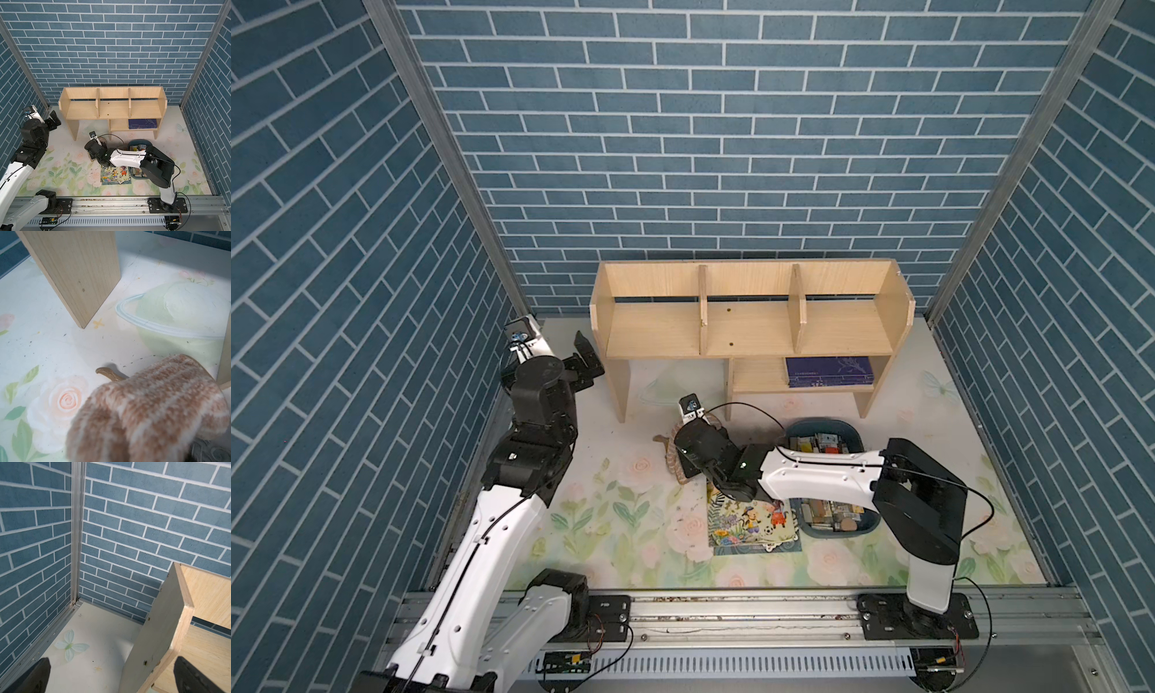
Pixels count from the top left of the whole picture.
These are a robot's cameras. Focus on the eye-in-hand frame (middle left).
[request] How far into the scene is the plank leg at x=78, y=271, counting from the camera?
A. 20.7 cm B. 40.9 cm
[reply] A
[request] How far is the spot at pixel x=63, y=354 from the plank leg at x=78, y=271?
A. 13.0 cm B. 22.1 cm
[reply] A
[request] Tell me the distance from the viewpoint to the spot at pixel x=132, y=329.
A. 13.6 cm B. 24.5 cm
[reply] B
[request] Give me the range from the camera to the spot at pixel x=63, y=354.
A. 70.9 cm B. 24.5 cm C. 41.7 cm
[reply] B
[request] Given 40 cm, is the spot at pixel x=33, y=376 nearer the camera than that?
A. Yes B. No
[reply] A
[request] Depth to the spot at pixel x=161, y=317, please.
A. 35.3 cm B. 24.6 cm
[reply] B
